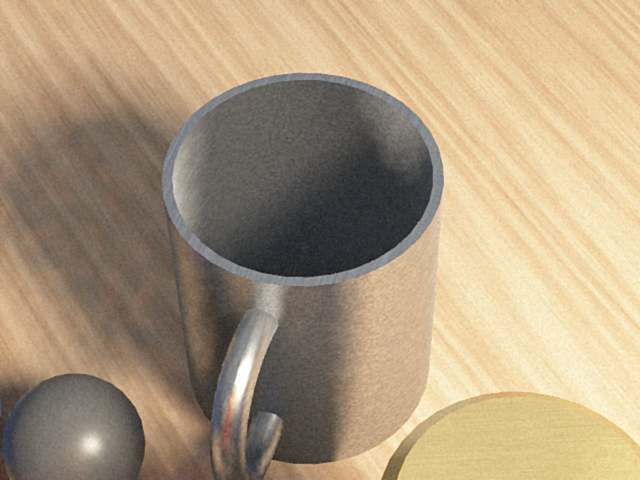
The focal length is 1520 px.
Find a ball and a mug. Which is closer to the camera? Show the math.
Ball: at (73, 432), depth: about 43.8 cm
Mug: at (304, 215), depth: about 50.1 cm
Depths: 43.8 < 50.1
Answer: ball
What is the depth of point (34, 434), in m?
0.44
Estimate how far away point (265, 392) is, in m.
0.45
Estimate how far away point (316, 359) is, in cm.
43.1
